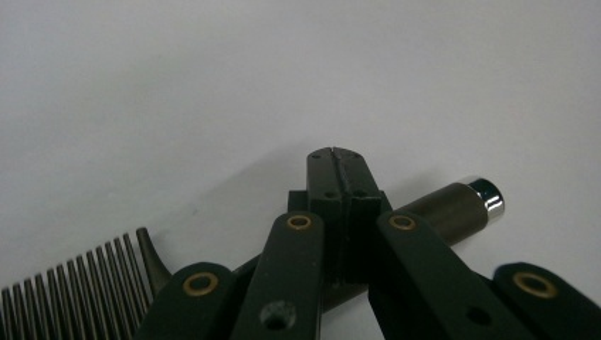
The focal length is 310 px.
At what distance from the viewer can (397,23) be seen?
16.0cm

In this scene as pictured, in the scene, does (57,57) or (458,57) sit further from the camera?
(458,57)

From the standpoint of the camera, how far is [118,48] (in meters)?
0.12

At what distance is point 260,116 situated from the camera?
126mm

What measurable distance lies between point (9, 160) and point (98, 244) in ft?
0.14

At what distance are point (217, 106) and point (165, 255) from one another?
5.9 centimetres

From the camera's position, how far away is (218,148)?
118 millimetres

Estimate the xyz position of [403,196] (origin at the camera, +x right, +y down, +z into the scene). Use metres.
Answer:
(0.042, 0.011, 0.125)

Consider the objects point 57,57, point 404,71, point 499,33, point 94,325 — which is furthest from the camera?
point 499,33

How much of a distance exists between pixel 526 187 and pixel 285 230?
0.13 m

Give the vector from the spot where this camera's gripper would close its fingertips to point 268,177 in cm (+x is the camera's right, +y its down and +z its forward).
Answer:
(-2.2, 0.1, 0.6)

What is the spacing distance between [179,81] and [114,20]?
0.04 m

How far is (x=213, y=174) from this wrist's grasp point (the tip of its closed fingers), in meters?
0.04

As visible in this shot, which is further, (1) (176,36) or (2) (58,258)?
(1) (176,36)

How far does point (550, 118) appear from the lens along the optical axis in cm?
15.5

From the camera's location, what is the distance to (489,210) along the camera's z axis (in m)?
0.12

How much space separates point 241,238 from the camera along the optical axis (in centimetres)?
10.8

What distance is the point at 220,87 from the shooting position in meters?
0.13

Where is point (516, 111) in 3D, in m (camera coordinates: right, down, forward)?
(0.108, -0.030, 0.153)

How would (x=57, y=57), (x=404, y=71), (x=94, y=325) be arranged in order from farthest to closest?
1. (x=404, y=71)
2. (x=57, y=57)
3. (x=94, y=325)

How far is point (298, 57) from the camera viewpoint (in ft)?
0.46

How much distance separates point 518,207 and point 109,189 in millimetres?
163

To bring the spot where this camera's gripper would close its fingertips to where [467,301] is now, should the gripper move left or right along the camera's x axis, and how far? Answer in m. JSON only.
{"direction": "right", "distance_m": 0.017}

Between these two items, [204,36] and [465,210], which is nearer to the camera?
[465,210]

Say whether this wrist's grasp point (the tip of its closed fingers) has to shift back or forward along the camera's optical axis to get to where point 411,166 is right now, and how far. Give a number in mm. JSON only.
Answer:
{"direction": "forward", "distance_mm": 19}

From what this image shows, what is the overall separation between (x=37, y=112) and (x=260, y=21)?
0.10 m

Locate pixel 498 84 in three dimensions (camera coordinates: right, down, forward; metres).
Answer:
(0.102, -0.044, 0.157)
